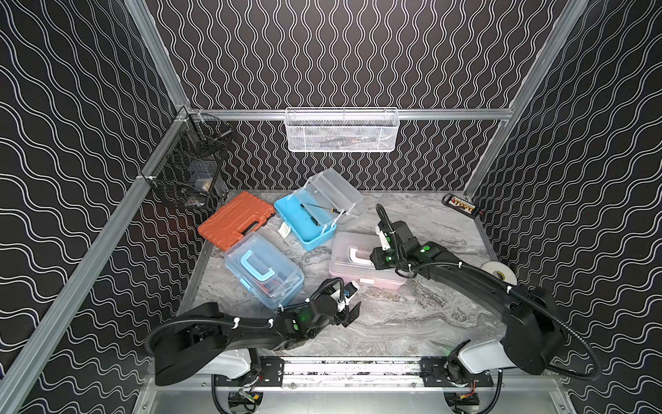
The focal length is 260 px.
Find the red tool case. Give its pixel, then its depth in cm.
(250, 212), 107.8 cm
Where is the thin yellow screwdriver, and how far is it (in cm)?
(333, 210), 104.2 cm
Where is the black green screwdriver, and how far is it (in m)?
(304, 207), 1.060 m
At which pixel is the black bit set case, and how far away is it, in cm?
(457, 203), 116.4 cm
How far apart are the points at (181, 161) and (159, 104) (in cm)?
20.0
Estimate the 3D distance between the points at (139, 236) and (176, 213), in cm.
18.1
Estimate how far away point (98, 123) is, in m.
0.59
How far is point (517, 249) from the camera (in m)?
0.93
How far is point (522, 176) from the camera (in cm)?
125.3
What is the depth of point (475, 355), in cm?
59.8
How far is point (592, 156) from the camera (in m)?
0.65
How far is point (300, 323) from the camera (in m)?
0.65
